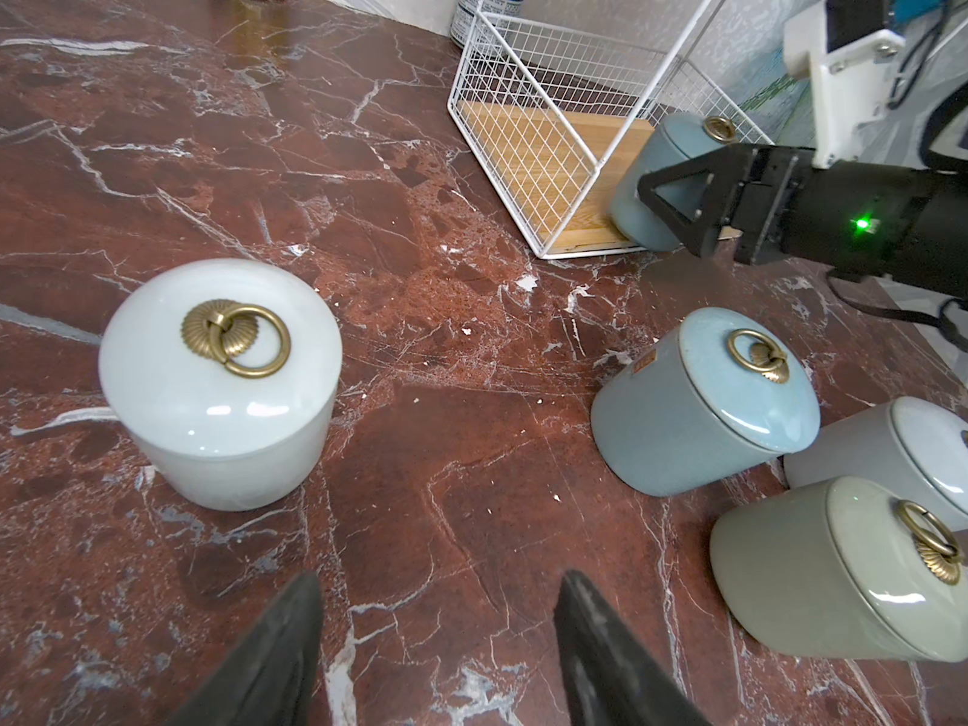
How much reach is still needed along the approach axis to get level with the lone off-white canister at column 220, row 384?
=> roughly 45 millimeters
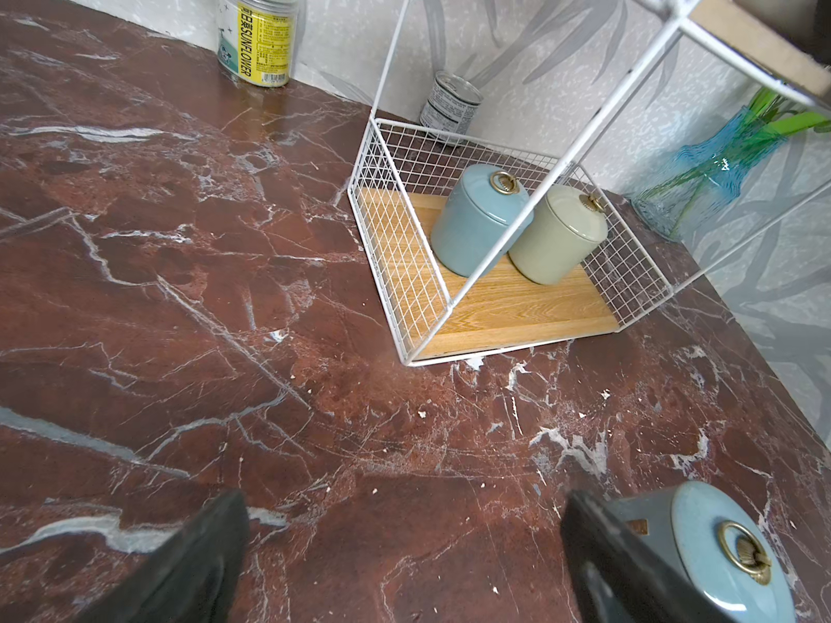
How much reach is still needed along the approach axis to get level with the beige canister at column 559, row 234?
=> roughly 275 millimeters
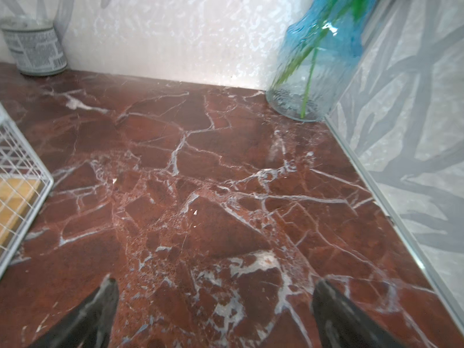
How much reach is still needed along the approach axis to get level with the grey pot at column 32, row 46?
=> roughly 297 millimeters
